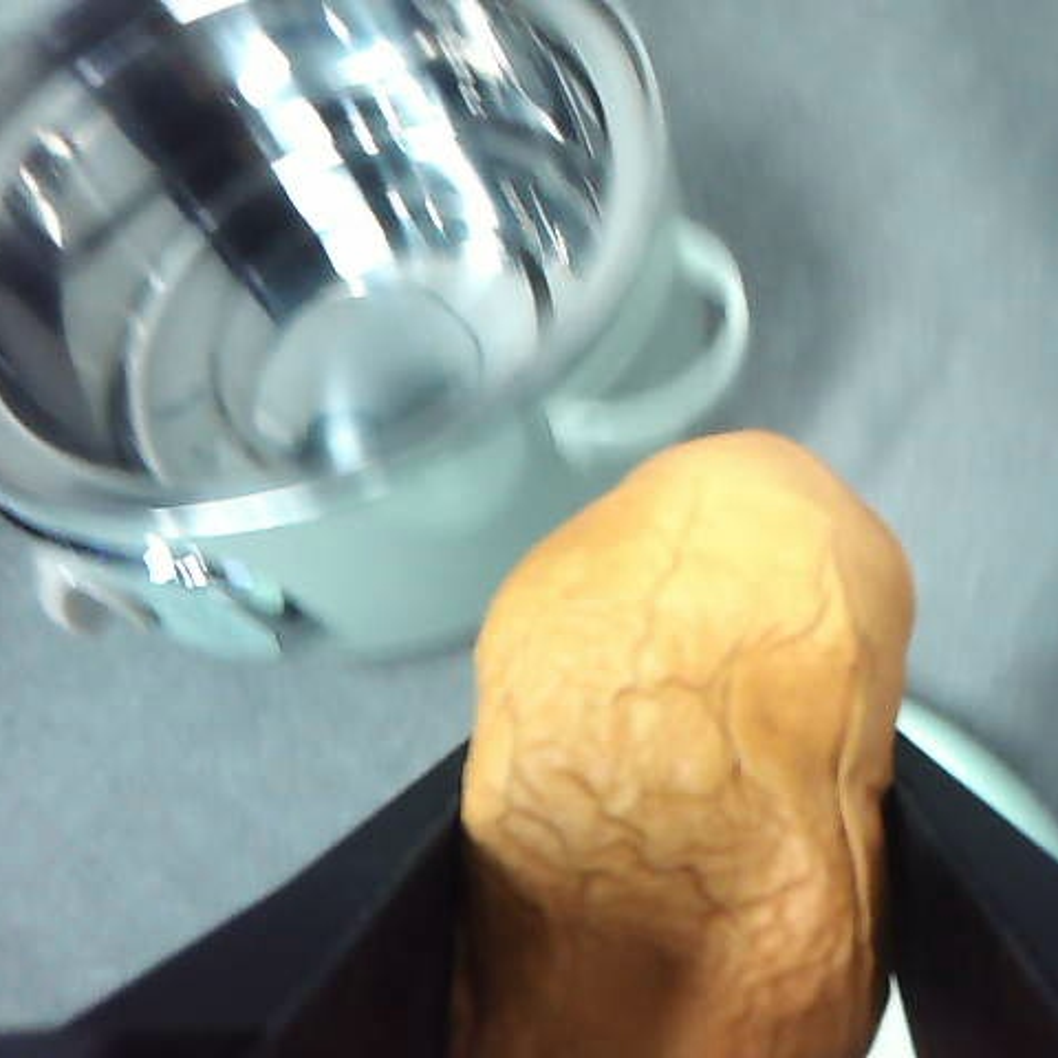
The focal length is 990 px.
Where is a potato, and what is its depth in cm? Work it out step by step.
Position in the image: (686, 750)
Endpoints: (473, 733), (890, 766)
Apparent size = √((890 − 473)² + (766 − 733)²) = 418 px
Real size ≈ 4.2 cm
Distance = focal length × real size / apparent size = 990 × 4.2 / 418 = 9.9 cm
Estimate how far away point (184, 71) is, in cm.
36.4
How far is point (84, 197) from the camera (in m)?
0.36
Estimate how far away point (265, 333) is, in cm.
40.3
